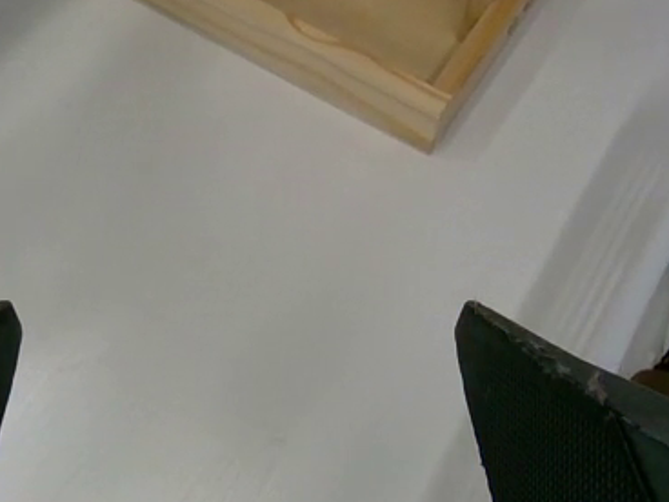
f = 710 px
Query: please estimate depth for pixel <160, 377>
Result: Around 0.431 m.
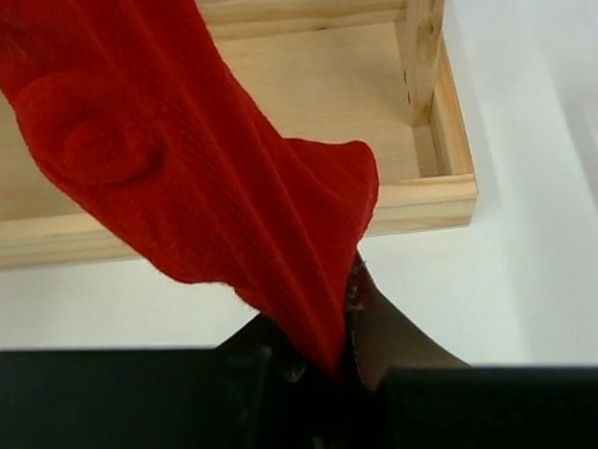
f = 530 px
Query: please estimate depth for pixel <449, 298>
Result: Around 0.372 m.
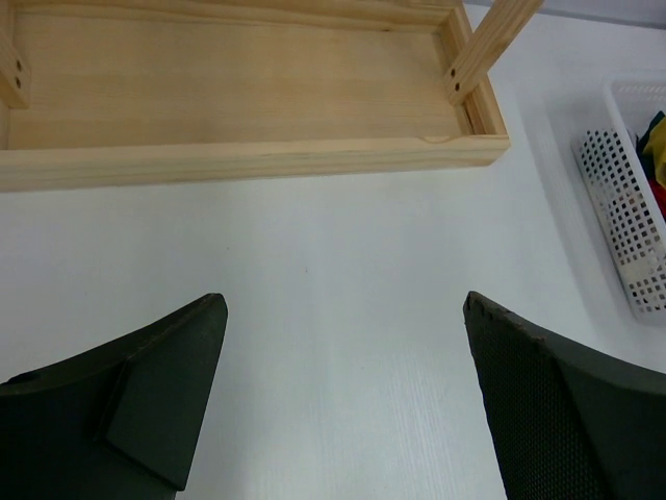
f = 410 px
Query: please estimate depth for pixel <442, 143>
Result: Around 0.473 m.
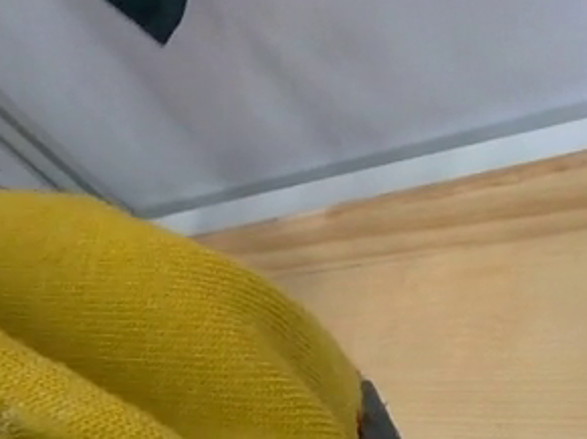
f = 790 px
Query: please estimate depth for pixel <569, 272>
Result: Around 0.427 m.
